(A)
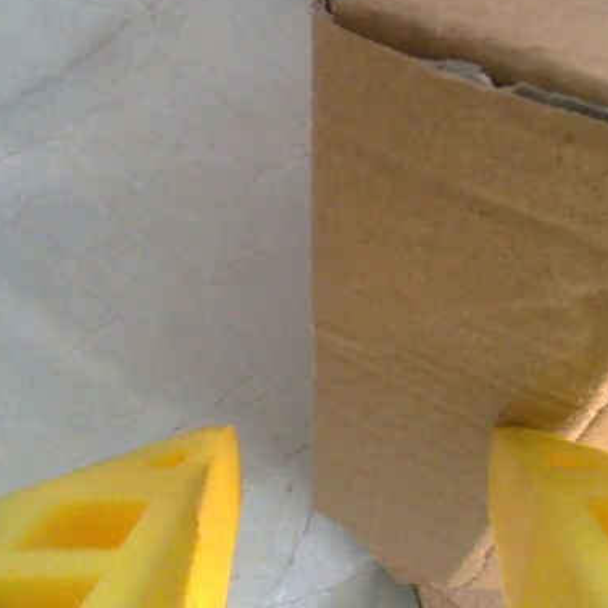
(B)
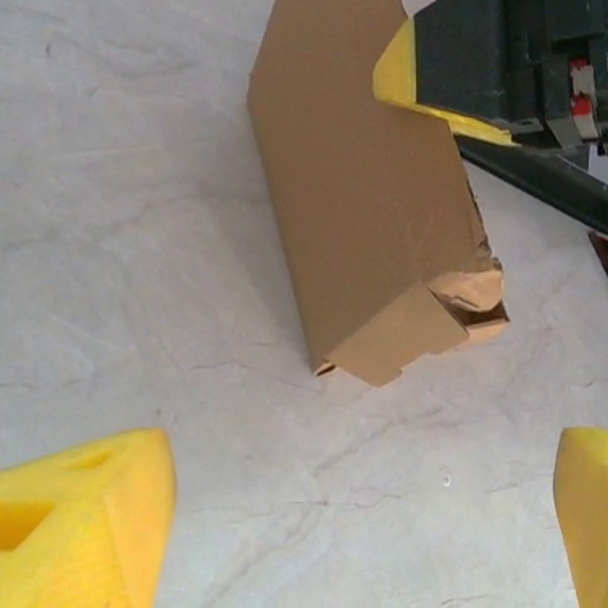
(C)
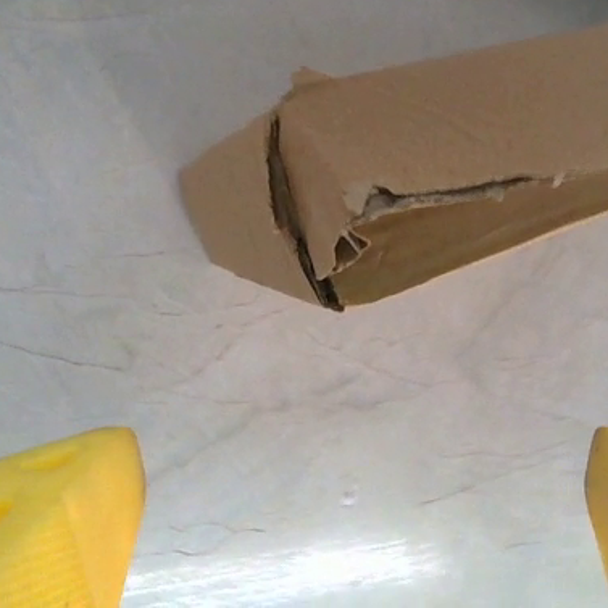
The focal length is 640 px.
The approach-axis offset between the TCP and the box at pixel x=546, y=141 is 45 mm.
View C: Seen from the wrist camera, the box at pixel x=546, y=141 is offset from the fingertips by 34 mm to the right.
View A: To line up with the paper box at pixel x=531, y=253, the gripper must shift right.
